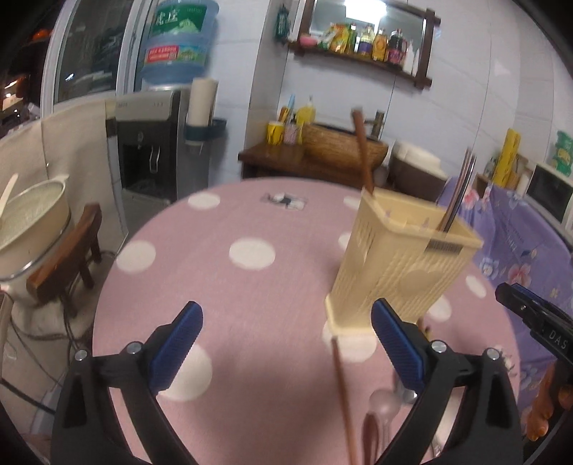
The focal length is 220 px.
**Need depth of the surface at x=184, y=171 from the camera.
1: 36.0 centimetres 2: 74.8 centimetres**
2

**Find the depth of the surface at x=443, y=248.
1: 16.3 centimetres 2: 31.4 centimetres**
1

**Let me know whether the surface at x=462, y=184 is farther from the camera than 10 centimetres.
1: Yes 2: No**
1

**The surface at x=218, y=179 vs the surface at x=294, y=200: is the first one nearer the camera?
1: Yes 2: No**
2

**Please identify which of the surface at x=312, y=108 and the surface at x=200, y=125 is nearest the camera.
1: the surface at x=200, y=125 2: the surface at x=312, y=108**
1

